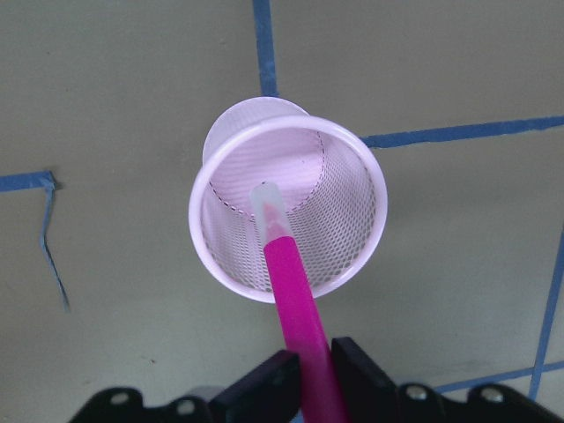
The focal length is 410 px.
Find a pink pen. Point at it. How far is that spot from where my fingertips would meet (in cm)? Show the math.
Where the fingertips would meet: at (313, 359), depth ≈ 16.0 cm
Pink pen: at (300, 321), depth ≈ 15.6 cm
Ahead = object depth - fingertip depth = 15.6 - 16.0 = -0.4 cm
Right of the fingertips ≈ -0.5 cm
Down from the fingertips ≈ -1.6 cm
Distance = √(ahead² + right² + down²) = √((-0.4)² + (-0.5)² + (-1.6)²) = 1.7 cm
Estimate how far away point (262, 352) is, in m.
0.334
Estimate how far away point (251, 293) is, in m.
0.197
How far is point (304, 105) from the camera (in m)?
0.264
